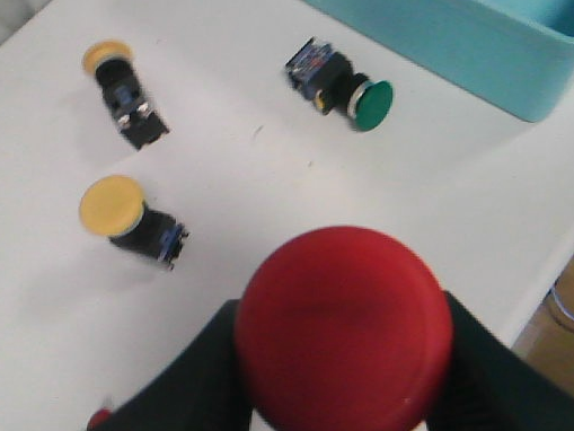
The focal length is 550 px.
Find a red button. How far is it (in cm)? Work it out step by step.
Location: (343, 331)
Endpoints: (240, 366), (449, 313)
Size in pixels = √((449 − 240)² + (366 − 313)²) = 216 px
Physical size ≈ 3.7 cm
Depth = focal length × physical size ÷ size in pixels = 550 × 3.7 ÷ 216 = 9.4 cm
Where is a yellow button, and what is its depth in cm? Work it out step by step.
Location: (113, 204)
Endpoints: (80, 205), (142, 205)
Size in pixels = 142 − 80 = 62 px
Physical size ≈ 3.6 cm
Depth = focal length × physical size ÷ size in pixels = 550 × 3.6 ÷ 62 = 31.9 cm
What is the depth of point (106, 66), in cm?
41.5
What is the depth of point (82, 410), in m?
0.350
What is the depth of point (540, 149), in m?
0.381
